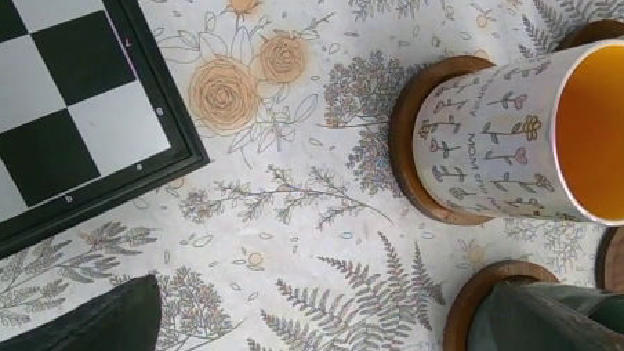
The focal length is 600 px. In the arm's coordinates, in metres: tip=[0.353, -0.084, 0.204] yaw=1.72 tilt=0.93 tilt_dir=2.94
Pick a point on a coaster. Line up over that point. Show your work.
Coaster: at (510, 270)
Going straight down, the gripper lands at: (182, 253)
Gap right in the picture ~ 0.222 m
Gap up in the picture ~ -0.016 m
Picture right, in the arm's axes = (cos(yaw), sin(yaw)) = (cos(1.72), sin(1.72)) = (-0.149, 0.989)
Picture up, in the arm's axes = (-sin(yaw), cos(yaw)) = (-0.989, -0.149)
Move = gap right * picture right + gap up * picture up = 0.222 * (-0.149, 0.989) + (-0.016) * (-0.989, -0.149) = (-0.017, 0.222) m
Goal = tip + move = (0.353, -0.084) + (-0.017, 0.222) = (0.336, 0.138) m
Distance to move = sqrt((-0.017)**2 + 0.222**2) = 0.223 m
Lined up to begin with (within 0.02 m)? 0.223 >= 0.02, so no
